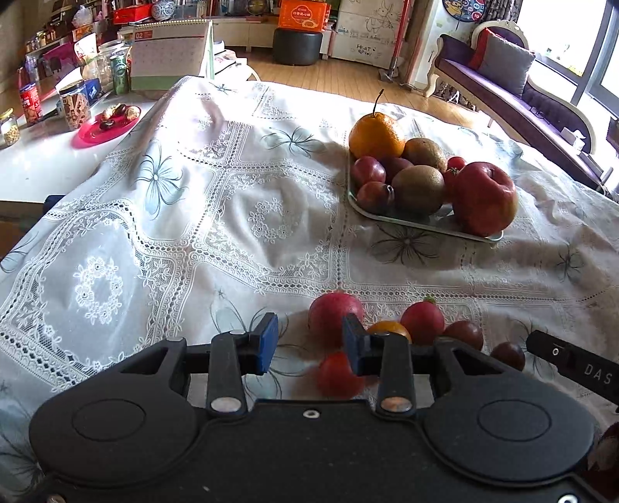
camera range to the point at (377,34): 2.031 metres.
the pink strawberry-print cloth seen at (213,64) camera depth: No pink strawberry-print cloth in view.
apple position in the image: (485,197)
depth reading for the tray seen at (406,222): 0.270 metres.
